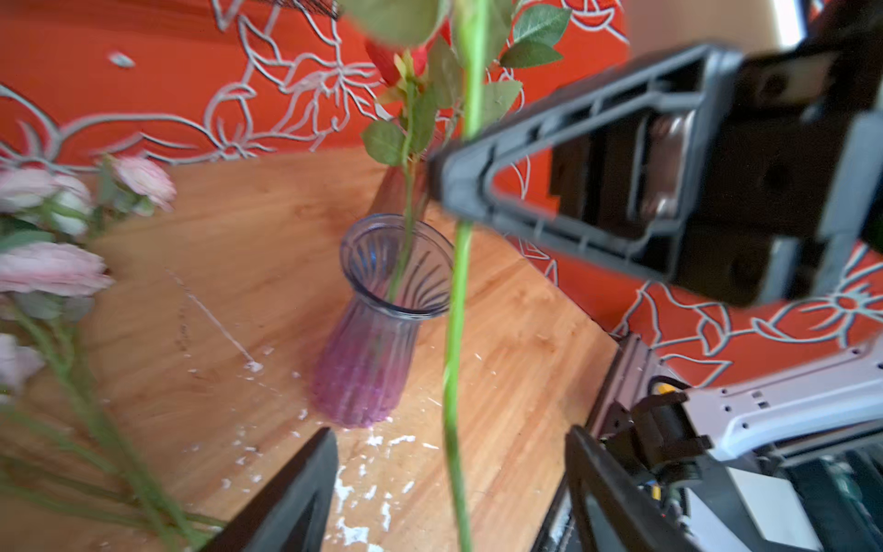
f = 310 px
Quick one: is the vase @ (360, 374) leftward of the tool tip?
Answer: Yes.
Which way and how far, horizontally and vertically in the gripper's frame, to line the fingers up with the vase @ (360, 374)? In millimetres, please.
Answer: left: 81 and down: 127
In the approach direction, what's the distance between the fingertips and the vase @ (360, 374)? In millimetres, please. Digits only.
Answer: 153
